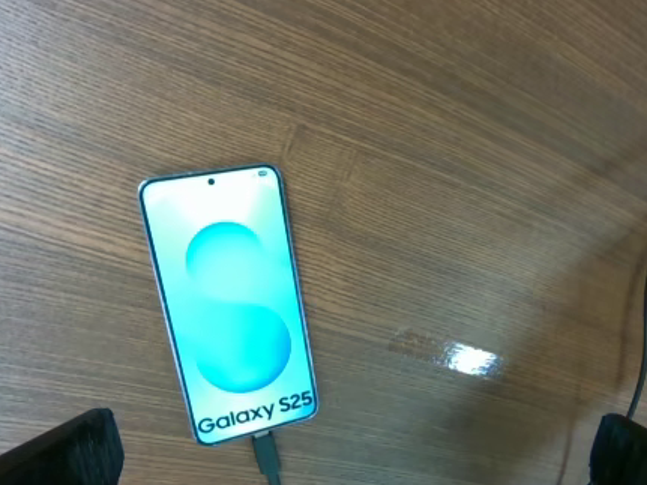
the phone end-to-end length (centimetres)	14.4
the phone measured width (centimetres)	7.0
